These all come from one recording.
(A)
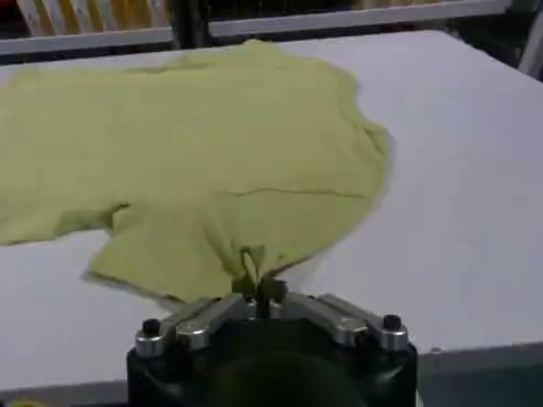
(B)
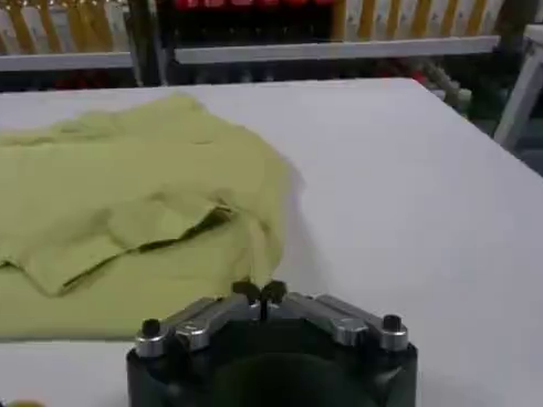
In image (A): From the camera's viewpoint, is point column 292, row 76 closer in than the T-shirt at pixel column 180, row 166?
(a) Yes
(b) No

b

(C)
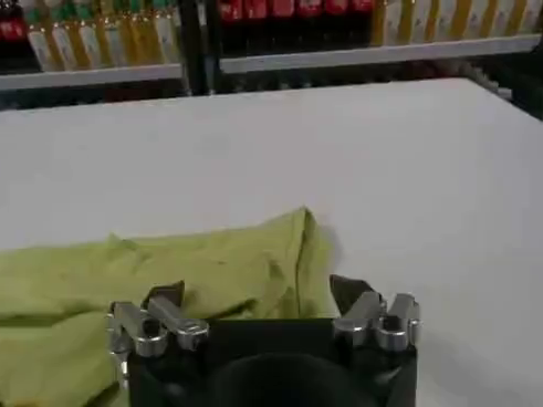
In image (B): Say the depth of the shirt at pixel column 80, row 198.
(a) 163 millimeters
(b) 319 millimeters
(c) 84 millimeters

b

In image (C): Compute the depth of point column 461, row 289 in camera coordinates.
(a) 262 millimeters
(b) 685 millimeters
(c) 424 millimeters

a

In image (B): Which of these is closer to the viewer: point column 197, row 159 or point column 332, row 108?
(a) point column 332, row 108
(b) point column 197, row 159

b

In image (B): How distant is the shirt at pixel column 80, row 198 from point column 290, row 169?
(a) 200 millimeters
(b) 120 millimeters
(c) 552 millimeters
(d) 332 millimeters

a

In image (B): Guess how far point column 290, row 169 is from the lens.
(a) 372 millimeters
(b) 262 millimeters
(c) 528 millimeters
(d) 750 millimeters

a

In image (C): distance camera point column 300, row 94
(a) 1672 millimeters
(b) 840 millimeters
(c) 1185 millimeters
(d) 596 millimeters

d

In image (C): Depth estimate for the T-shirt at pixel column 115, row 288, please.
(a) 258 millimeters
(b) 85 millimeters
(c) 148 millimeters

a

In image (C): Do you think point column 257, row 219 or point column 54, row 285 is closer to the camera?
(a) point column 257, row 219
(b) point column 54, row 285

b

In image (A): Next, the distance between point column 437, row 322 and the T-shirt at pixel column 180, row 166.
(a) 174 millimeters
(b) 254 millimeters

b

